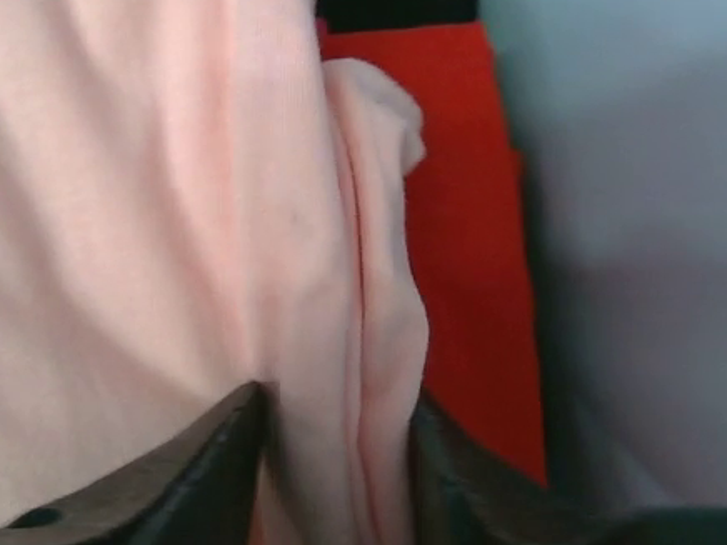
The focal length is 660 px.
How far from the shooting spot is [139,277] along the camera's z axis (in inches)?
6.01

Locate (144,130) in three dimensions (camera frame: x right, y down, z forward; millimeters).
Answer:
(-53, -34, 159)

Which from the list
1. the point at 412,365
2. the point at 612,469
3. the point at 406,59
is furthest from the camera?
the point at 612,469

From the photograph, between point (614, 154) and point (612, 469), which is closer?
point (614, 154)

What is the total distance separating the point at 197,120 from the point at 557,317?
0.117 m

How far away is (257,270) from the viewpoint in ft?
0.450

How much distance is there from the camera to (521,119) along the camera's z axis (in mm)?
200

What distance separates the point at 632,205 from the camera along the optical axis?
15.6cm

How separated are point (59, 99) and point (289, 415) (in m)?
0.096

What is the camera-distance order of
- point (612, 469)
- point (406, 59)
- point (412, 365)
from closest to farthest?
1. point (412, 365)
2. point (406, 59)
3. point (612, 469)

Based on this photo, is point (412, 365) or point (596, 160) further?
point (596, 160)

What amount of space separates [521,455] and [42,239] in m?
0.128

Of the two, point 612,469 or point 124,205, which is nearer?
point 124,205

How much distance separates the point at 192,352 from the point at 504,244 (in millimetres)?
77

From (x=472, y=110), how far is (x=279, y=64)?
0.149ft

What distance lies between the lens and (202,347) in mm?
150

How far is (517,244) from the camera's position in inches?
6.19

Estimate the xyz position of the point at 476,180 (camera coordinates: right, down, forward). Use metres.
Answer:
(0.026, -0.021, 0.154)

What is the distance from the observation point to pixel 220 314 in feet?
0.491

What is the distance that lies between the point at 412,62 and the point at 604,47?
0.046 m

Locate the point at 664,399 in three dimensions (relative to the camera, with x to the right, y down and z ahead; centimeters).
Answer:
(7.2, 3.0, 15.5)

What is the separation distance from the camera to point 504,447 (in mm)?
159

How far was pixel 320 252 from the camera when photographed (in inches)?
5.12
